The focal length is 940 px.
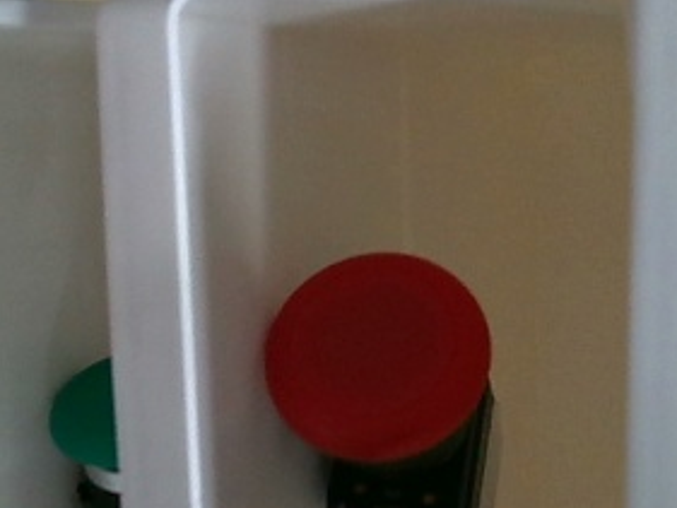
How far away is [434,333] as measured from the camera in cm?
15.7

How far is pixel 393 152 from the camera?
0.213m

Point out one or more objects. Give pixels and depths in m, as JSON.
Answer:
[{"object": "green-capped button", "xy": [85, 415], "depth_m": 0.204}]

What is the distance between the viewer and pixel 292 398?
15.5 cm

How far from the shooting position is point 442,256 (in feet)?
0.812

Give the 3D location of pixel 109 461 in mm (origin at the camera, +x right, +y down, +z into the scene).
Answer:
(-50, 45, 199)

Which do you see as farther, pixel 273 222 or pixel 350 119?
pixel 350 119

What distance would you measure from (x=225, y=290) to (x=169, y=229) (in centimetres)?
1.9

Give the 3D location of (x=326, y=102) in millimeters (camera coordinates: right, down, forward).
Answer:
(-3, -29, 176)

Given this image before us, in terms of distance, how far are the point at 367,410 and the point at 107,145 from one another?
0.203ft

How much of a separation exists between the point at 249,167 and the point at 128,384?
0.039 m

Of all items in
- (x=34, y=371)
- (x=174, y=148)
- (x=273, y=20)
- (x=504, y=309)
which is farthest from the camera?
(x=504, y=309)

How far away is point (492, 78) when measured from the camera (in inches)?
10.01

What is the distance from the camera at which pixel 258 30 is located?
0.145m

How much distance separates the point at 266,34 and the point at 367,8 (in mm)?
17

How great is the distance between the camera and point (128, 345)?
12.6cm

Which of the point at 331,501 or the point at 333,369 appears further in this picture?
the point at 331,501

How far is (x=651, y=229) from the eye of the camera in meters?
0.098
